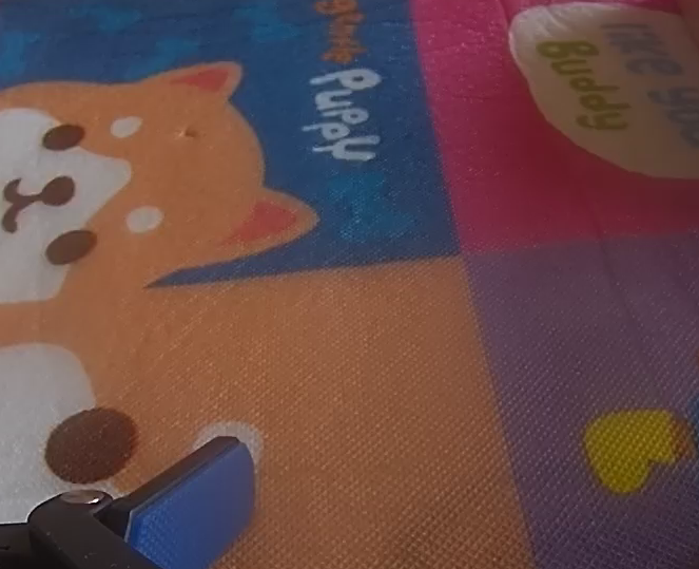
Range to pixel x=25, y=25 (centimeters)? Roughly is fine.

33 cm

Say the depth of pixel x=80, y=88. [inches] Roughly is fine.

12 in

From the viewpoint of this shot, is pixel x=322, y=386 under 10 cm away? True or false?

False

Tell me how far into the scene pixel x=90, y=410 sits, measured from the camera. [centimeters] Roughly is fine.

18 cm

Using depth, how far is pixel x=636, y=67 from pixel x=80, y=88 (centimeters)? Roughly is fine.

22 cm

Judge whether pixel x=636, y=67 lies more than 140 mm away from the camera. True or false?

True

